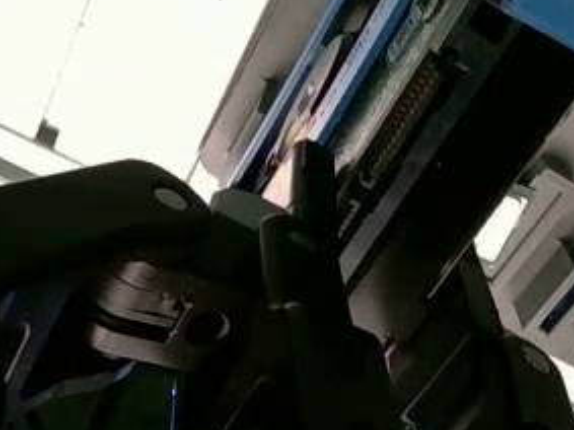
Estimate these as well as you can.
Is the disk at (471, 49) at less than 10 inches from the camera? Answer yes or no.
yes
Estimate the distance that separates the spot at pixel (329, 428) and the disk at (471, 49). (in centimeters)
roughly 7.0 centimeters
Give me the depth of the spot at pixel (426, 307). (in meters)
roughly 0.138 meters
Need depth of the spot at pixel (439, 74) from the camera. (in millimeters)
roughly 130 millimeters
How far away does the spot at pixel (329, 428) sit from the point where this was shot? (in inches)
roughly 3.2 inches
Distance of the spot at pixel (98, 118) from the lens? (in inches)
roughly 13.2 inches
